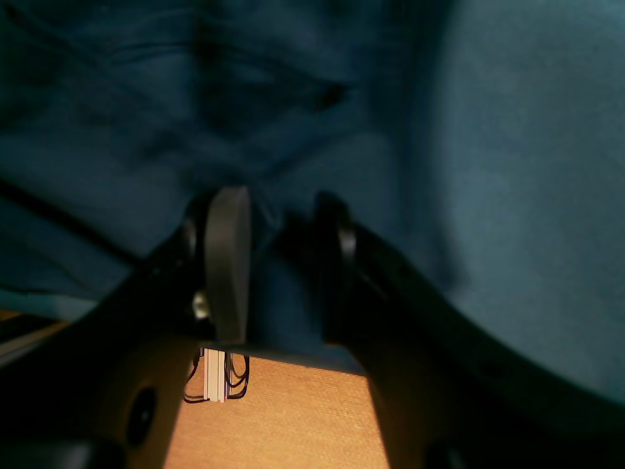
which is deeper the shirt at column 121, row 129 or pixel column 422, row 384 The shirt at column 121, row 129.
